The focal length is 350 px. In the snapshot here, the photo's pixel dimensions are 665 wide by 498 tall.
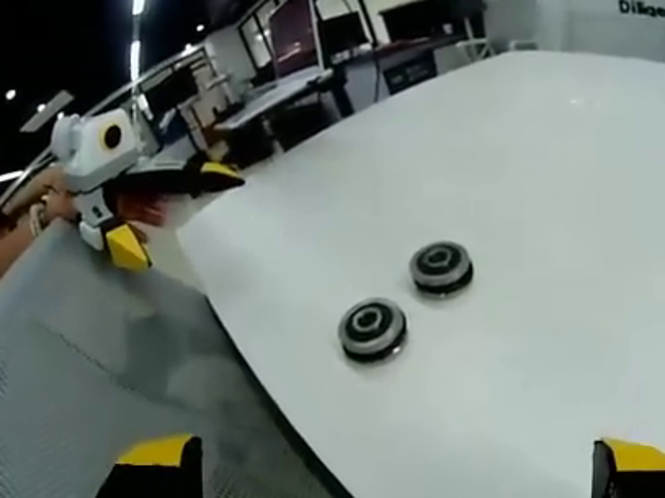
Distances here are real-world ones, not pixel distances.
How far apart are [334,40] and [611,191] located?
9.049ft

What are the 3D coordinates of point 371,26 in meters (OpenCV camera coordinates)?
(0.347, -2.745, 3.613)

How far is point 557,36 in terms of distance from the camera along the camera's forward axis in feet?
5.062

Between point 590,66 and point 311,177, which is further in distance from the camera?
point 590,66

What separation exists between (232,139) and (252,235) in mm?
3385

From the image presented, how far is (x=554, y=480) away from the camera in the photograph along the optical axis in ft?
0.340

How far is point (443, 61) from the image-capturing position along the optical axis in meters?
2.072

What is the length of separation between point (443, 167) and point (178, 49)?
5.897m

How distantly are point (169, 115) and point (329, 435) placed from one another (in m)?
3.942

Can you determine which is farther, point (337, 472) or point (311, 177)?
point (311, 177)

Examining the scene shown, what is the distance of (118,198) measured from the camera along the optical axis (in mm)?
308

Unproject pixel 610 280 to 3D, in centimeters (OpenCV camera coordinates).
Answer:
(17.7, 1.8, 17.0)

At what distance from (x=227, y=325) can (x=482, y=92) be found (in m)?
0.617

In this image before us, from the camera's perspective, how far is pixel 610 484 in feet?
0.170

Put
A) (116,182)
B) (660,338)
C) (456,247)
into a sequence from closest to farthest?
(660,338) < (456,247) < (116,182)

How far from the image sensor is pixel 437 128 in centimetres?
49.2

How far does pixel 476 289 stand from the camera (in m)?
0.215

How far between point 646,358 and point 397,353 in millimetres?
150

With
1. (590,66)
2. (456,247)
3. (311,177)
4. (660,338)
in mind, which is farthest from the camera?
(590,66)

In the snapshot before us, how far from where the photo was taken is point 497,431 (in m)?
0.137

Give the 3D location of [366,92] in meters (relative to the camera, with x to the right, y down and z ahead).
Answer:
(0.185, -1.012, 2.062)

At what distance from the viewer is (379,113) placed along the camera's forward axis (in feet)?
2.217

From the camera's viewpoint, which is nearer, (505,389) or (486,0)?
(505,389)
